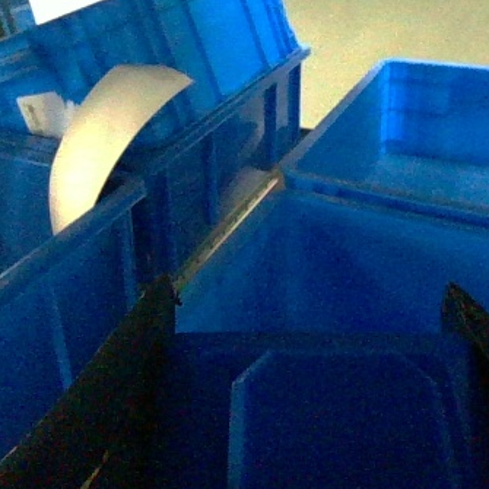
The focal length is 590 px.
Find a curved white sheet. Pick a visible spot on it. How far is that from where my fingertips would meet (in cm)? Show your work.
Where the fingertips would meet: at (311, 297), depth ≈ 10.0 cm
Curved white sheet: at (104, 132), depth ≈ 54.1 cm
Forward = object depth − fingertip depth = 54.1 − 10.0 = 44.1 cm
Right of the fingertips ≈ -15.3 cm
Down from the fingertips ≈ -5.3 cm
Total distance = √(forward² + right² + down²) = √(44.1² + (-15.3)² + (-5.3)²) = 47.0 cm
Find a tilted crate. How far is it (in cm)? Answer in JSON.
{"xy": [177, 37], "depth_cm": 67.4}
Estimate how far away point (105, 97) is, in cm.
56.4
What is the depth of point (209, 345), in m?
0.085
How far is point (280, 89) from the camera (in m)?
0.901
